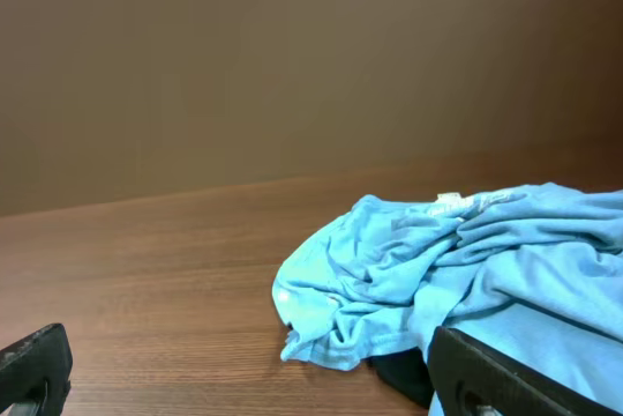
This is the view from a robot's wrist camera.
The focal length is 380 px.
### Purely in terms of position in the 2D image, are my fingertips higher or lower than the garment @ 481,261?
lower

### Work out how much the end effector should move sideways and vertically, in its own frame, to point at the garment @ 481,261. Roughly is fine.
158 millimetres to the right / 74 millimetres down

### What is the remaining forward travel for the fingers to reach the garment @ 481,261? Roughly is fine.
154 millimetres

